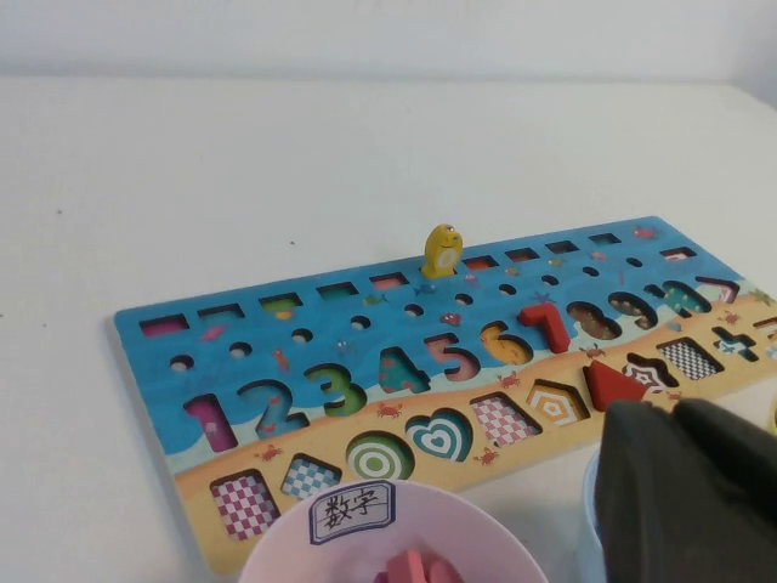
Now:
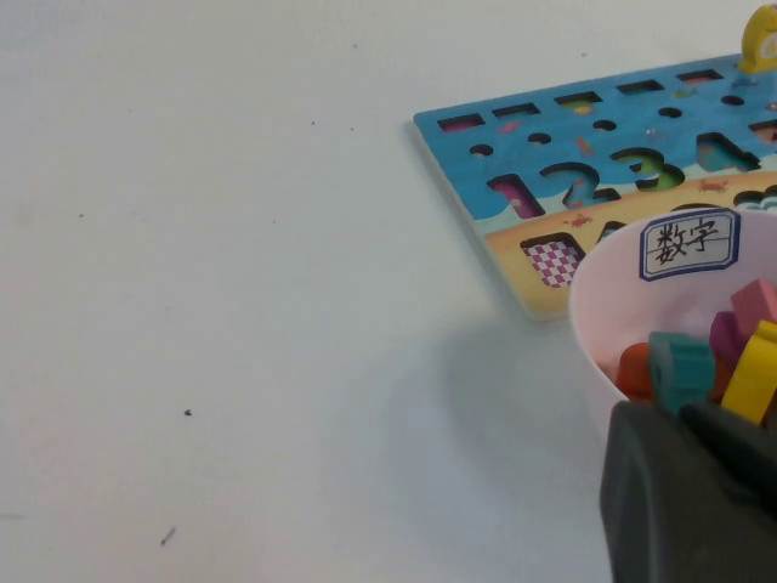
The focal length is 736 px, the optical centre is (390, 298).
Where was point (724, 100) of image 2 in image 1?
[407, 309]
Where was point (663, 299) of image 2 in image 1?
[333, 557]
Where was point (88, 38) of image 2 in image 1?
out of view
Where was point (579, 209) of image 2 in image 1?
[271, 437]
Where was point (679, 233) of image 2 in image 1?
[344, 502]
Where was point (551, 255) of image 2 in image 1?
[240, 494]
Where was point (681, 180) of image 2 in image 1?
[364, 402]
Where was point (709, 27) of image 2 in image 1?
[402, 221]
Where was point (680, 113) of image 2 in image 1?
[369, 323]
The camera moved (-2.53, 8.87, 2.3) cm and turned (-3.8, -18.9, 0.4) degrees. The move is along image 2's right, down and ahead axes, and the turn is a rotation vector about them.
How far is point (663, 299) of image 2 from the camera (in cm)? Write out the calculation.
Match in image 1: (333, 557)
Lens distortion: small
Corrected for the turn = (333, 557) rotated by (3.8, 18.9, -0.4) degrees = (580, 509)
Parallax in y = 509 - 299 = 210 px
Pixels from centre = 509 - 298 = 211 px
Depth = (focal length * move down - pixels from centre * move ahead) / parallax = (736 * 8.87 - 211 * 2.3) / 210 = (6528.32 - 485.3) / 210 = 6043.02 / 210 = 28.8 cm
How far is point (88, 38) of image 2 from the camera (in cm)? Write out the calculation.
Match in image 1: out of view, so can't triangulate
Depth by eye ~ 57.7 cm
